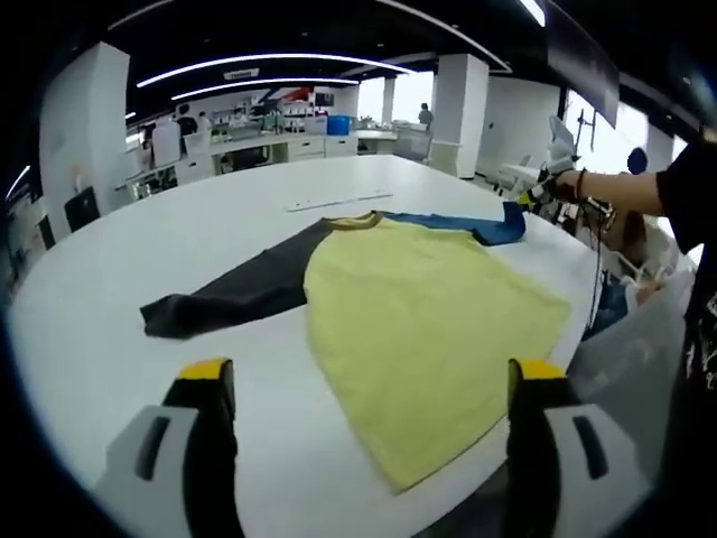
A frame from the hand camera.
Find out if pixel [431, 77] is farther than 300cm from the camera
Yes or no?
Yes.

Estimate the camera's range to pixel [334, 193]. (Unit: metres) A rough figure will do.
Its depth is about 0.63m.

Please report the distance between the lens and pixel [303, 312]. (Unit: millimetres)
About 275mm.

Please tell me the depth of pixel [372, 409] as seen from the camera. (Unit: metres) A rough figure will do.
It's 0.18m away.

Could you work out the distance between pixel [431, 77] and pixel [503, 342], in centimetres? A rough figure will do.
Roughly 590cm in a straight line.

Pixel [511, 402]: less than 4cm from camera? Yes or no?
No.

